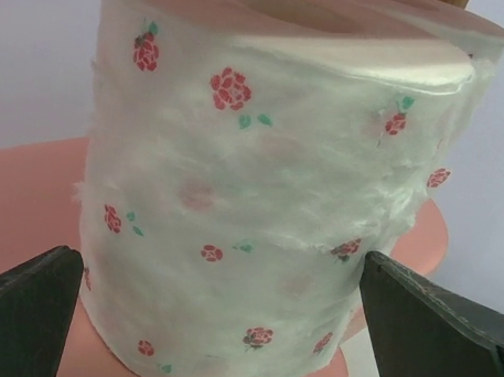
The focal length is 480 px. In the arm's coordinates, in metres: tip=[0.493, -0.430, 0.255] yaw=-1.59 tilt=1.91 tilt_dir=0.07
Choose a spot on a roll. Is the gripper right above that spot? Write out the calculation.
Roll: pixel (276, 94)
Spot straight below the gripper: (190, 352)
Gap right in the picture ~ -0.001 m
Gap up in the picture ~ -0.021 m (as if seen from straight overhead; perspective puts the point's pixel above the landing spot)
Picture right, in the arm's axes = (cos(yaw), sin(yaw)) = (cos(-1.59), sin(-1.59)) = (-0.019, -1.000)
Picture up, in the arm's axes = (-sin(yaw), cos(yaw)) = (1.000, -0.019)
Move = gap right * picture right + gap up * picture up = -0.001 * (-0.019, -1.000) + (-0.021) * (1.000, -0.019) = (-0.021, 0.001) m
Goal = tip + move = (0.493, -0.430) + (-0.021, 0.001) = (0.472, -0.429) m
Distance to move = sqrt((-0.021)**2 + 0.001**2) = 0.021 m
Lined up (within 0.02 m)? 0.021 >= 0.02, so no
